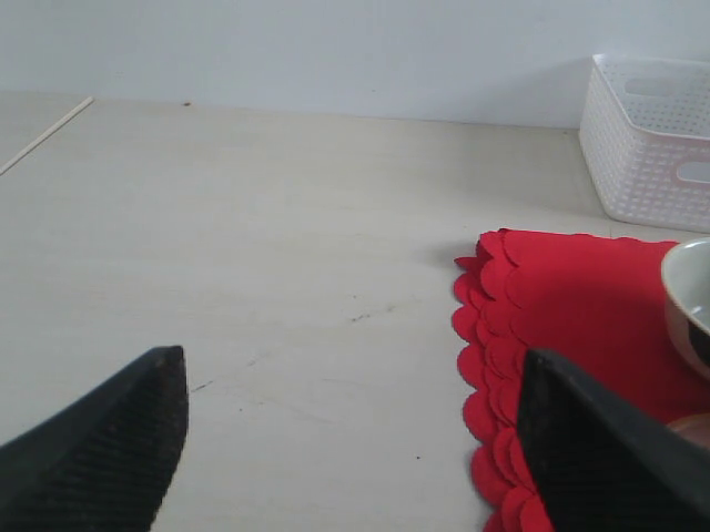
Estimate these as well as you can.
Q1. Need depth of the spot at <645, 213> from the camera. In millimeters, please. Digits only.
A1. 440

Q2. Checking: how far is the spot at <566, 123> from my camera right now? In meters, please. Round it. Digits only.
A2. 0.60

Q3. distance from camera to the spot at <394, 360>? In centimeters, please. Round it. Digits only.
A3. 32

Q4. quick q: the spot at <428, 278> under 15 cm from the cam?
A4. No

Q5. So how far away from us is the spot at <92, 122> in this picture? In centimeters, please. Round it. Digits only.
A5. 57

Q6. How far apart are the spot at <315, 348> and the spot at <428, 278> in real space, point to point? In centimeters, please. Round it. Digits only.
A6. 10

